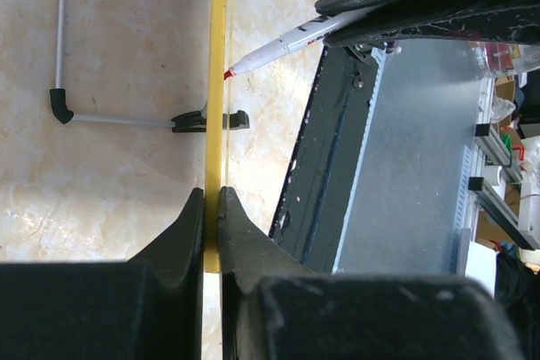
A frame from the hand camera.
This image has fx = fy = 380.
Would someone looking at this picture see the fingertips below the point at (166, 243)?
no

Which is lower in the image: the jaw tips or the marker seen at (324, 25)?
the jaw tips

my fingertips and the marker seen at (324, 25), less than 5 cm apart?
no

